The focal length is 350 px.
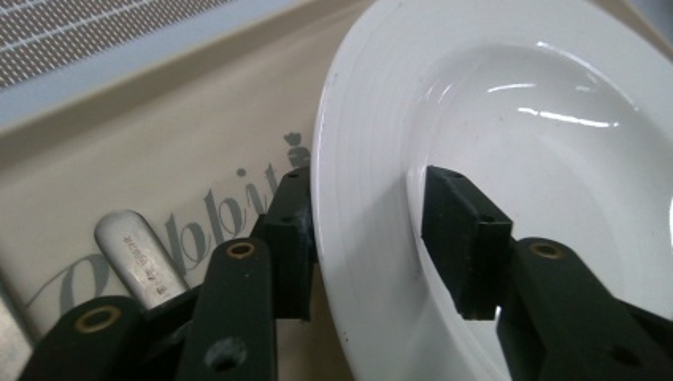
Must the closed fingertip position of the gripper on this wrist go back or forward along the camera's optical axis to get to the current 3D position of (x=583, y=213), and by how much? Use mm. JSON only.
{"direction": "forward", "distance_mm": 42}

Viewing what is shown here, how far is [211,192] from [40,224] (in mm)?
45

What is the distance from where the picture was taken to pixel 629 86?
0.521 feet

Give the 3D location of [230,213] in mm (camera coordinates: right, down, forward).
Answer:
(-34, 7, 111)

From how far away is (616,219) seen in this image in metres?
0.152

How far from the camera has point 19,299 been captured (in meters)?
0.084

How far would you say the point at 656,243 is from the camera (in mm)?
144

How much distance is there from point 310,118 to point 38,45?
0.092 meters

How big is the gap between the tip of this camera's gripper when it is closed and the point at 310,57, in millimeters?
68

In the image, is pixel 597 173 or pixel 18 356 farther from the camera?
pixel 597 173

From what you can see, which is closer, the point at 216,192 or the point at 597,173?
the point at 216,192

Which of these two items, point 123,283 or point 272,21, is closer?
point 123,283

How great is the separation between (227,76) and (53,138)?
5.7 cm

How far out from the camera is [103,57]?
118 mm

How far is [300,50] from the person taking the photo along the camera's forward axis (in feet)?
0.465

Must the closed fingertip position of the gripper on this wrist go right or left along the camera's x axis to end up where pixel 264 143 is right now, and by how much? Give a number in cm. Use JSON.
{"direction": "left", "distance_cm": 3.5}

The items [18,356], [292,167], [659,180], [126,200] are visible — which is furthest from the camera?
[659,180]

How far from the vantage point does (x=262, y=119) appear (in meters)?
0.126

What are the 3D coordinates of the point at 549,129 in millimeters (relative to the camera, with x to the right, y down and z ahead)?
(102, -29, 163)

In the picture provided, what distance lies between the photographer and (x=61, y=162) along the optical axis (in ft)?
0.325

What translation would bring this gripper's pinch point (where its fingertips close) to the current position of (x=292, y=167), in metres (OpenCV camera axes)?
(-0.025, -0.010, 0.012)

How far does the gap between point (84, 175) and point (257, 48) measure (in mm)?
74

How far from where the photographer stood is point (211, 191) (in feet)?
0.364

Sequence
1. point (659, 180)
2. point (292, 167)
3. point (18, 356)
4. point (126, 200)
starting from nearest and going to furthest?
point (18, 356) → point (126, 200) → point (292, 167) → point (659, 180)

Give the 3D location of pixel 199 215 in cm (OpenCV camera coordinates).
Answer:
(-4.3, 0.8, 10.7)

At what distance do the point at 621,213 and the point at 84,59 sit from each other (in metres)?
0.223
